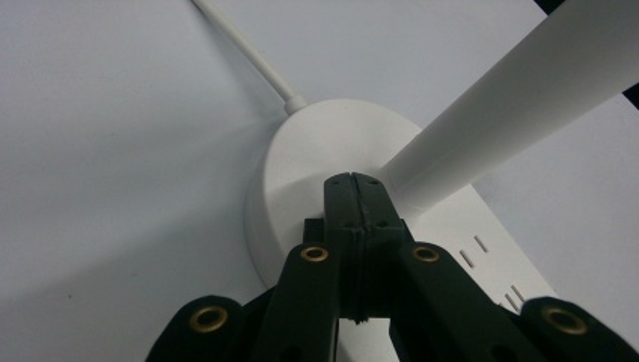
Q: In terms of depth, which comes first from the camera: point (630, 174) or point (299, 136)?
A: point (299, 136)
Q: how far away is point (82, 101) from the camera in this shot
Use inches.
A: 5.0
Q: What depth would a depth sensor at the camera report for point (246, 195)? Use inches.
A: 5.2
